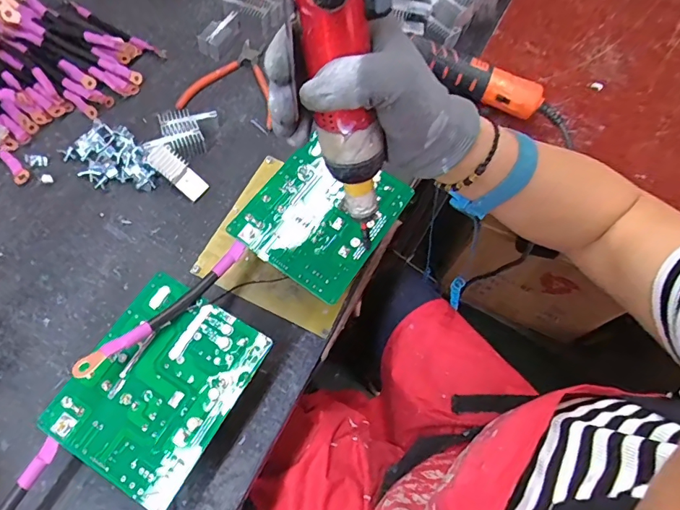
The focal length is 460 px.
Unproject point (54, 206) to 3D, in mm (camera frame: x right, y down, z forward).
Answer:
(-322, -55, 488)

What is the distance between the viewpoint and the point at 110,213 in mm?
491

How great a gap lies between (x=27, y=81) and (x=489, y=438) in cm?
64.8

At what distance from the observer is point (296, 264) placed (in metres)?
0.413

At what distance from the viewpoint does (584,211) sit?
1.253 feet

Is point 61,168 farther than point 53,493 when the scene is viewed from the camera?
Yes

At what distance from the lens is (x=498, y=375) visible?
65.8 centimetres

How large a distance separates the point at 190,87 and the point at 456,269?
78.8cm

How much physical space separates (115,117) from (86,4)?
0.760ft

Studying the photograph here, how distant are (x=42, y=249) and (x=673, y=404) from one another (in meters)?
0.548

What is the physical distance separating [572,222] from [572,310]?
0.762 meters

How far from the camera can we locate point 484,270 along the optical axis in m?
1.114

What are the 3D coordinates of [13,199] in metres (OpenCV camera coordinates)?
(-0.367, -0.063, 0.482)

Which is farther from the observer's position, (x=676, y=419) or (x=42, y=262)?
(x=42, y=262)

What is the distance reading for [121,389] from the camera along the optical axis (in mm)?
350

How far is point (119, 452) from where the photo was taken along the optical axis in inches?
13.07

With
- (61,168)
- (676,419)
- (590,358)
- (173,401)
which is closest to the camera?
(676,419)

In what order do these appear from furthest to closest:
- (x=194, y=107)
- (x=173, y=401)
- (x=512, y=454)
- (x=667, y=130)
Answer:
(x=667, y=130) > (x=194, y=107) > (x=173, y=401) > (x=512, y=454)

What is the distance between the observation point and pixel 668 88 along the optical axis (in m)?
0.668

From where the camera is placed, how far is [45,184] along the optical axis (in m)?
0.494

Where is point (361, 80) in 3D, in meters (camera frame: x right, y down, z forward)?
(0.010, -0.089, 0.234)

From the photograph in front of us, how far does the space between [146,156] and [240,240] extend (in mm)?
188

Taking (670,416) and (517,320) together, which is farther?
(517,320)
